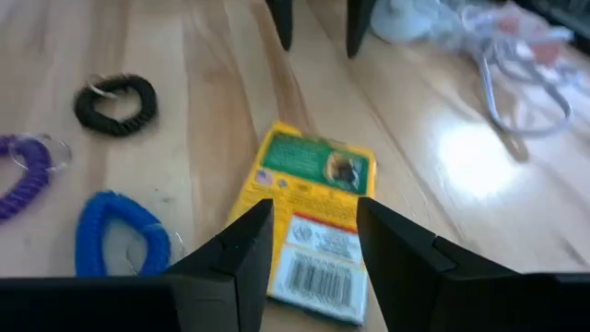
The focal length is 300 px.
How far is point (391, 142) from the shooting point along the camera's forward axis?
218 millimetres

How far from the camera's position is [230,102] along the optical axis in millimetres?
216

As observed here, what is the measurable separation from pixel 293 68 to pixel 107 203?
0.175 meters

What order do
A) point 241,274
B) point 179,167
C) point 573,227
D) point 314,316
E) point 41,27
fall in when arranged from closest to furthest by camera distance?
point 241,274
point 314,316
point 179,167
point 573,227
point 41,27

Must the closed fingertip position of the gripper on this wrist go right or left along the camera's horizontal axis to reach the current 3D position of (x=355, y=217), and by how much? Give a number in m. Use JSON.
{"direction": "right", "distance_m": 0.023}

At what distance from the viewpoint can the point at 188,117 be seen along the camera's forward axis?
20.0 centimetres

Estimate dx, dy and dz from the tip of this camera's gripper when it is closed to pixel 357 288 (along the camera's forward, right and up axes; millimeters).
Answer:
(28, 19, -39)

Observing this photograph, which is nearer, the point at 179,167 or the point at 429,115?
the point at 179,167

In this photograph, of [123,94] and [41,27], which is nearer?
[123,94]

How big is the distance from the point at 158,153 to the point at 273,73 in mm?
116

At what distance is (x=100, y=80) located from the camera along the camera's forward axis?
20.6 centimetres

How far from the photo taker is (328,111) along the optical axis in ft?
0.749

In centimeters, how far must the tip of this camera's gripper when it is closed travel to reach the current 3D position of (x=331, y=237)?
4.7

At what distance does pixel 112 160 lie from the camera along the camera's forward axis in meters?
0.170

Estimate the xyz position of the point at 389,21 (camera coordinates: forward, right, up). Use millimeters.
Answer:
(304, 98, 145)

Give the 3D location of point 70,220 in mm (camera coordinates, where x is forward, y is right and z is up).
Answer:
(145, -109, -28)

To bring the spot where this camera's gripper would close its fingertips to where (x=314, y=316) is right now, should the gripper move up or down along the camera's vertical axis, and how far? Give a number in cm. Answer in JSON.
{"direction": "down", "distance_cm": 5.1}

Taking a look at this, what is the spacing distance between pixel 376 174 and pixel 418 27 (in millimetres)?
190

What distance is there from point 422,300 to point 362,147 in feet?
0.499

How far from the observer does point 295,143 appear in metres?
0.189

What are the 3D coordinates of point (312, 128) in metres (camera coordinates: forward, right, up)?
(0.213, 0.013, 0.024)

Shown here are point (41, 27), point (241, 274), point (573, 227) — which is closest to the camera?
point (241, 274)

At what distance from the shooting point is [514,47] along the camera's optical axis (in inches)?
11.17

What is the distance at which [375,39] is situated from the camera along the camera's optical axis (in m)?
0.316

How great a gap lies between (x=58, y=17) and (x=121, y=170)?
17.3 cm

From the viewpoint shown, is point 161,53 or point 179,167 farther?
point 161,53

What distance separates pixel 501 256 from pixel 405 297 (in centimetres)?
13.8
